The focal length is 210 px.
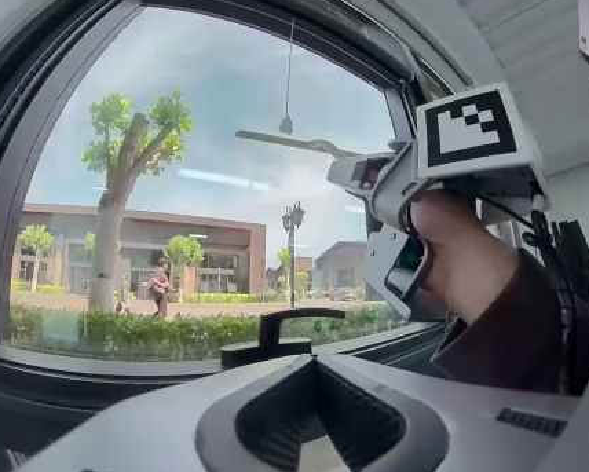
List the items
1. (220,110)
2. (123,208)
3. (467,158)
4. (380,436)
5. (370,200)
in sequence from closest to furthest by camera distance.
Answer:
(380,436)
(467,158)
(370,200)
(123,208)
(220,110)

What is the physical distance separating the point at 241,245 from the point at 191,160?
160mm

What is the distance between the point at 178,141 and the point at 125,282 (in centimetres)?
23.2

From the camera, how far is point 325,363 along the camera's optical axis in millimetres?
87

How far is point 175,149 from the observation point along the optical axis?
0.307m

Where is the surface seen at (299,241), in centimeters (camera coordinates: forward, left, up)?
(36.7, -0.8, -1.0)

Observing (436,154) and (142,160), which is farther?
(142,160)

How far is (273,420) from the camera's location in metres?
0.064

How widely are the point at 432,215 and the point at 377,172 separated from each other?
0.063 m

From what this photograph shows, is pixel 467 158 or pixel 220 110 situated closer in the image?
pixel 467 158

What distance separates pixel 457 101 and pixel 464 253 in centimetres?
9.9

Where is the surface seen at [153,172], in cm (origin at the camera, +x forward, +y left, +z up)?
(28.7, 21.6, 9.9)

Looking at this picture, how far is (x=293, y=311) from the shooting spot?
0.857 feet

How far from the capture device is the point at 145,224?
0.268m

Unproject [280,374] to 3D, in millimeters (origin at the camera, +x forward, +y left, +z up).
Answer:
(78, 7, -59)

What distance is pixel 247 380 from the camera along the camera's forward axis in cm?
7.3

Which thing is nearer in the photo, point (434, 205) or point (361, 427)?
point (361, 427)

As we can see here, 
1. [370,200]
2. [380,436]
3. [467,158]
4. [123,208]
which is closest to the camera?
[380,436]

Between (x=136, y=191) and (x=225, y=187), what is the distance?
0.438ft

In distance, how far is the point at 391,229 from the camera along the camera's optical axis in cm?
14.3

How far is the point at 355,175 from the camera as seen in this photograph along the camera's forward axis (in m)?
0.177

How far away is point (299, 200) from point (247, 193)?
0.313 ft

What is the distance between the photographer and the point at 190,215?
29.9 cm
